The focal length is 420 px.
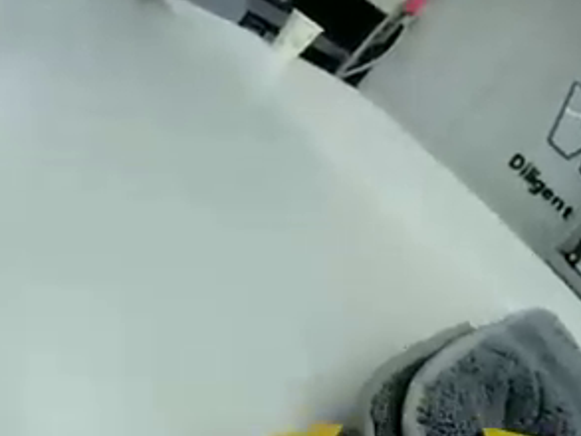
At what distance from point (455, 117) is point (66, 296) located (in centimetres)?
274.2

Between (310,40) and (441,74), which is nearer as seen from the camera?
(310,40)

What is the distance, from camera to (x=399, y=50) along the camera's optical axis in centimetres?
264.6

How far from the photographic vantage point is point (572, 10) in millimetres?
2060

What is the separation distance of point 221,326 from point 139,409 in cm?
5.3

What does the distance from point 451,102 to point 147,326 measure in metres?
2.739

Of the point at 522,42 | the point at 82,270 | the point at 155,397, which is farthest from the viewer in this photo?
the point at 522,42

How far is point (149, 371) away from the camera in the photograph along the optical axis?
4.78 inches

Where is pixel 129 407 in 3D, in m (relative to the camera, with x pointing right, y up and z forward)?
(-0.050, -0.053, 0.107)

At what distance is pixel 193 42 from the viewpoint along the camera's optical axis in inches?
17.66

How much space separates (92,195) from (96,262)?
3.9 centimetres

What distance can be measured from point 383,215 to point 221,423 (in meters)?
0.288

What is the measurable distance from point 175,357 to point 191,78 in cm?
28.2

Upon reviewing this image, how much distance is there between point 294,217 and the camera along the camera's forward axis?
26.7 centimetres

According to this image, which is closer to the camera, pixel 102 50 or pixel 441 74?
pixel 102 50

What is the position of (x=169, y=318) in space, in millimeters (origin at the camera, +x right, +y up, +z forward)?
(-45, -35, 144)

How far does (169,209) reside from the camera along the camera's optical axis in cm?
19.5

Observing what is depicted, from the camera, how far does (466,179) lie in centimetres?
254.7

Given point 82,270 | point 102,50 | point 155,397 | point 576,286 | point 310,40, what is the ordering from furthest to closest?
point 576,286, point 310,40, point 102,50, point 82,270, point 155,397

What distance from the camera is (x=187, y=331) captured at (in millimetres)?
145

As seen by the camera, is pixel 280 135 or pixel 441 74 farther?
pixel 441 74

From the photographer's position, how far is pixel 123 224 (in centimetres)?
16.7

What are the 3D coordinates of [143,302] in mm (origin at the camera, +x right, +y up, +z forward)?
(-54, -29, 143)
